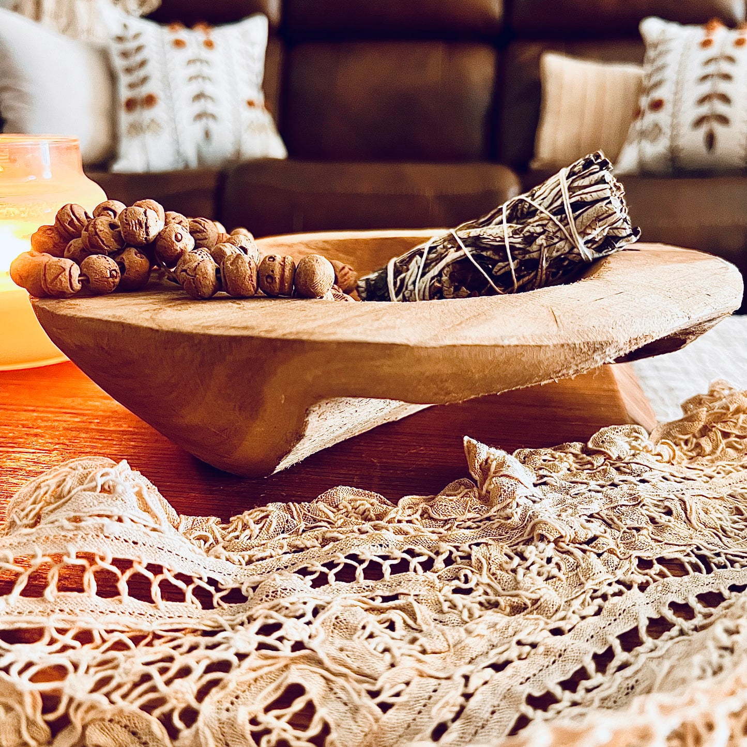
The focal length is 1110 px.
object length the sofa cushion near [362, 196] - 1.8 feet
the cream pillow near [191, 94] width - 1.3 feet
distance from camera to the cream pillow near [191, 94] - 7.4 feet
